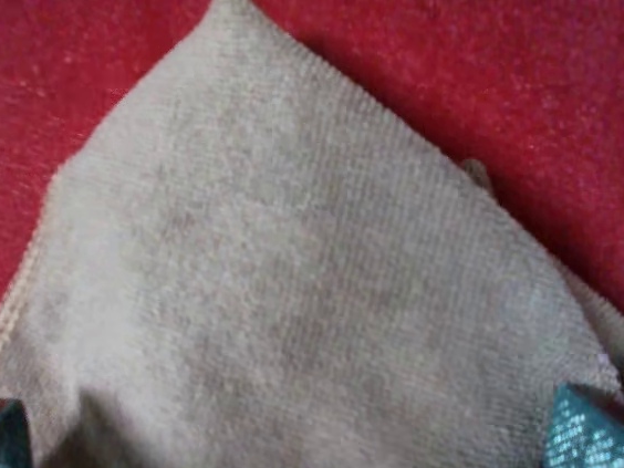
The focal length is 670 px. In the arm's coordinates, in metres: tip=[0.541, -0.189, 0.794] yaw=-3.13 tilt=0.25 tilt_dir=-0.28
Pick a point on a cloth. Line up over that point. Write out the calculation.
Cloth: at (281, 300)
Going straight down, the gripper lands at: (286, 433)
Offset right in the picture ≈ -0.003 m
Offset up in the picture ≈ 0.023 m
Picture right, in the arm's axes = (cos(yaw), sin(yaw)) = (cos(-3.13), sin(-3.13)) = (-1.000, -0.012)
Picture up, in the arm's axes = (-sin(yaw), cos(yaw)) = (0.012, -1.000)
Move = offset right × picture right + offset up × picture up = -0.003 × (-1.000, -0.012) + 0.023 × (0.012, -1.000) = (0.003, -0.023) m
Target = tip + move = (0.541, -0.189) + (0.003, -0.023) = (0.544, -0.212) m
Length of the move = √(0.003² + (-0.023)²) = 0.023 m
Already lined up (within 0.02 m)? 0.023 ≥ 0.02, so no
